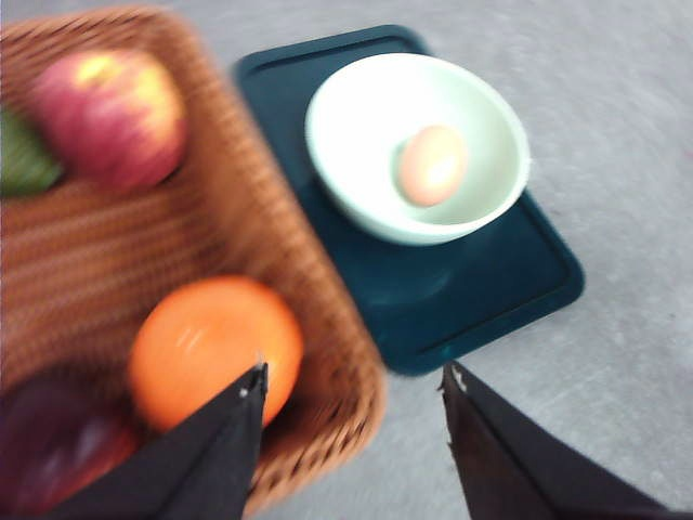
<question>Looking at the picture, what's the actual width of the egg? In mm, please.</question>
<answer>Approx. 47 millimeters</answer>
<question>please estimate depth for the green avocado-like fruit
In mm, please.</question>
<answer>Approx. 267 millimeters</answer>
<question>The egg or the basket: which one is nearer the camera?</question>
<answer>The basket</answer>
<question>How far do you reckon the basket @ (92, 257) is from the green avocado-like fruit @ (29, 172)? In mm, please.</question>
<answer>Approx. 55 millimeters</answer>
